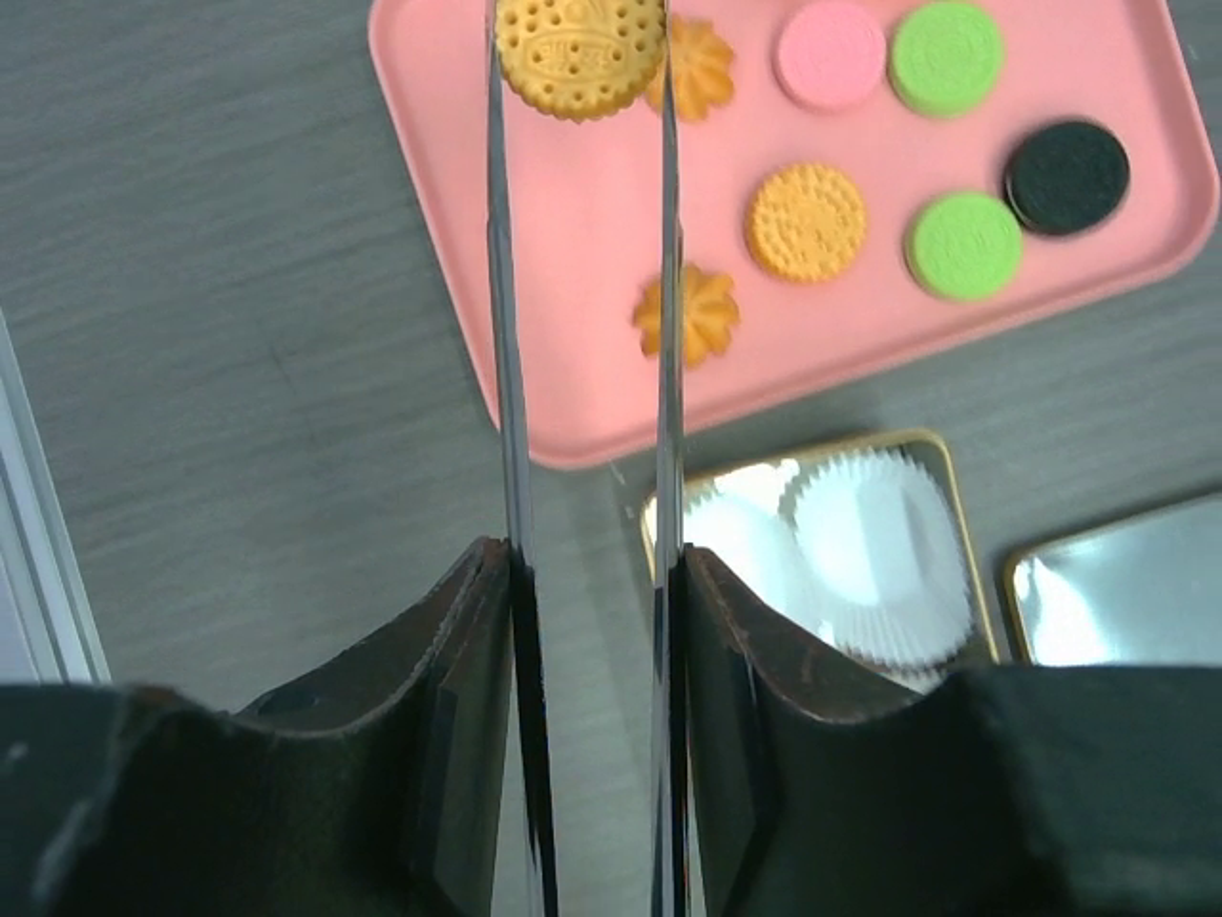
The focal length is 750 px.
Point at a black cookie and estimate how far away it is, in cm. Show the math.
Location: (1066, 172)
Endpoints: (1011, 205), (1124, 149)
Size in the image = √((1124 - 1011)² + (205 - 149)²) = 126 px
Real size ≈ 4.8 cm
Depth = focal length × real size / size in the image = 750 × 4.8 / 126 = 28.6 cm
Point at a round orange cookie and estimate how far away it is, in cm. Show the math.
Location: (808, 211)
Endpoints: (747, 222), (865, 222)
Size in the image = 865 - 747 = 118 px
Real size ≈ 4.7 cm
Depth = focal length × real size / size in the image = 750 × 4.7 / 118 = 29.9 cm
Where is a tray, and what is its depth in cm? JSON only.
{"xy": [1100, 62], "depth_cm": 30.4}
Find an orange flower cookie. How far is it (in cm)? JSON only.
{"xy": [711, 310], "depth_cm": 30.3}
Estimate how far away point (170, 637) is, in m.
0.330
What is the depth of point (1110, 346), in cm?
31.1
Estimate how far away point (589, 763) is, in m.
0.325
